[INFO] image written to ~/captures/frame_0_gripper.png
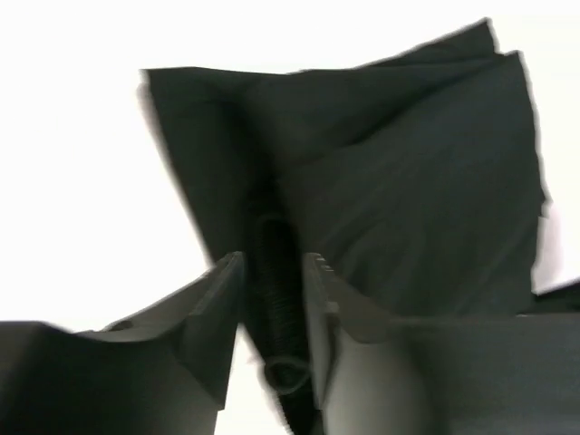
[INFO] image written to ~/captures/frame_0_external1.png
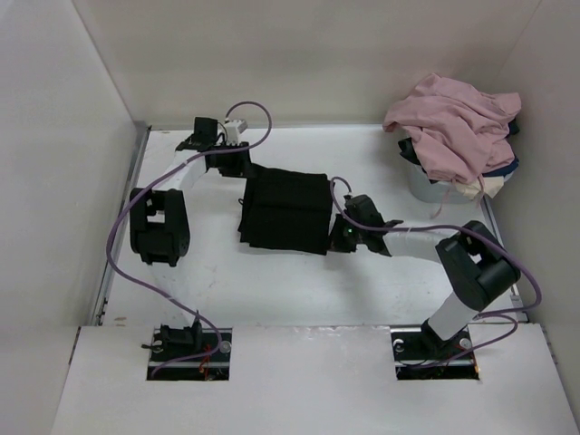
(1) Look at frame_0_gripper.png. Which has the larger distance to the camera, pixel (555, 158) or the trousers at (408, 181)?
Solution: pixel (555, 158)
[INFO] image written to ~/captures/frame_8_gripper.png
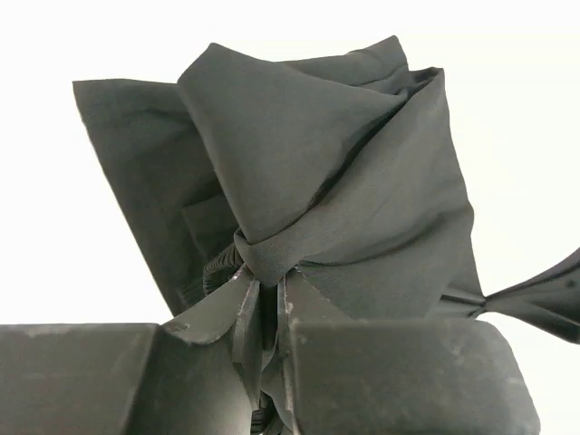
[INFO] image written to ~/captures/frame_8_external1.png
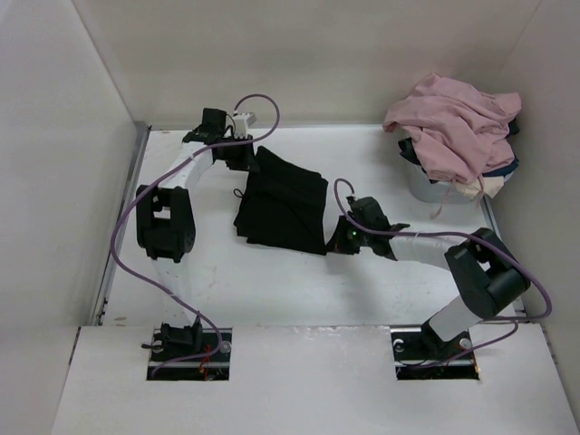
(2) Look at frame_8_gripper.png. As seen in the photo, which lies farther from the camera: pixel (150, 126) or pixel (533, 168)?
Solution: pixel (533, 168)
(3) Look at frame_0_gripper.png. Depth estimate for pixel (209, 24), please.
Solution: 20.6 centimetres
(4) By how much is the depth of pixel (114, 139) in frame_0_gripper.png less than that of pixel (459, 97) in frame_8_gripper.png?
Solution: 13.0 centimetres
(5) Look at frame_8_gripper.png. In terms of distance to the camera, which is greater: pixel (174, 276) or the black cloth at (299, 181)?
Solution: pixel (174, 276)
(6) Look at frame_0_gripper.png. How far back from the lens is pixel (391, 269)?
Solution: 26.0 centimetres
